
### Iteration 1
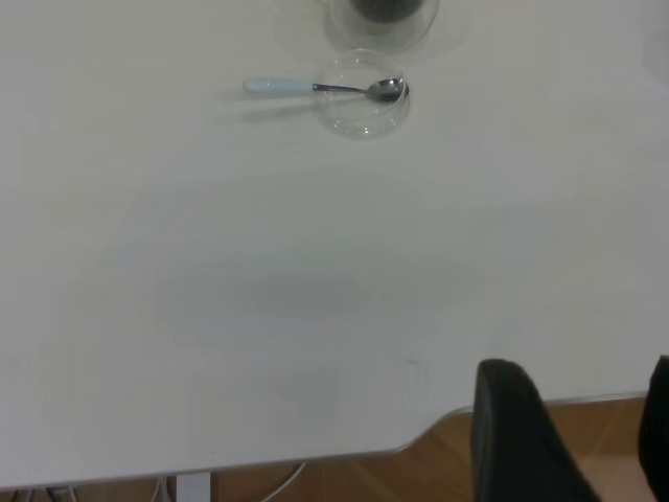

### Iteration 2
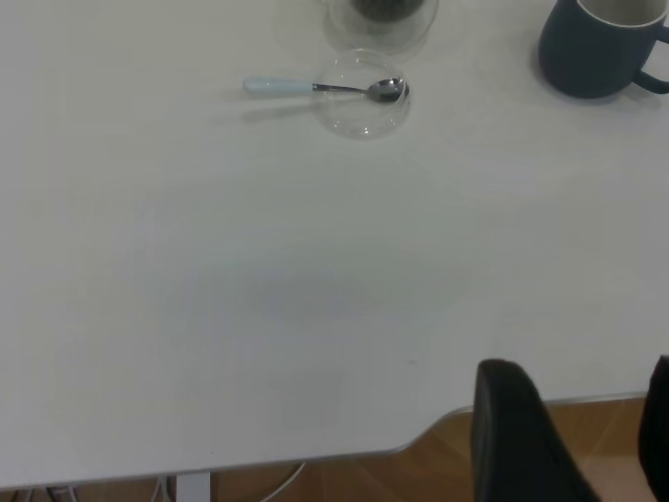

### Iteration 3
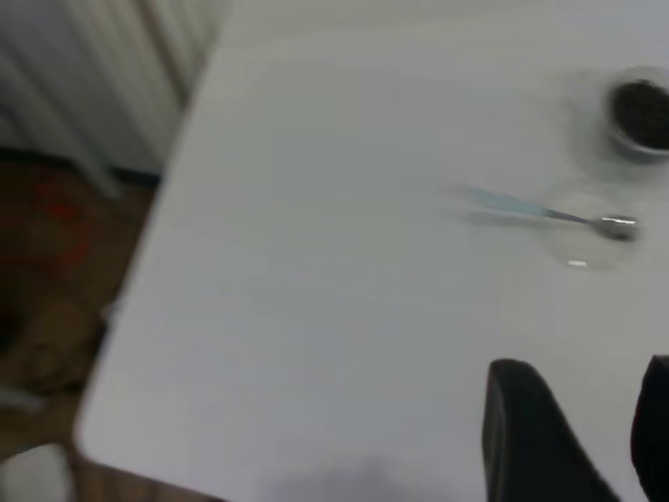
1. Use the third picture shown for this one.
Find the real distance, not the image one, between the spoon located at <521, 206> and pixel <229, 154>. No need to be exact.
about 11 inches
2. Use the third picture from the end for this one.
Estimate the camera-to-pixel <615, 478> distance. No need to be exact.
about 51 inches
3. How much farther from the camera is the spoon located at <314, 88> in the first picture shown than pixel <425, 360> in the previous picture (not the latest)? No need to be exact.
4 inches
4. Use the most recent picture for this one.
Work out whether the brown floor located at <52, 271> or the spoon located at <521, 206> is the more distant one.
the brown floor
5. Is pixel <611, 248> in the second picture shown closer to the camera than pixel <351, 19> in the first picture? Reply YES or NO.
YES
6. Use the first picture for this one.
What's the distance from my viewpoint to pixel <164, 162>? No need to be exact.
about 22 inches
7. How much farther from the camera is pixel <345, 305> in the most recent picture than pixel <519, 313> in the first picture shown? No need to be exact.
3 inches
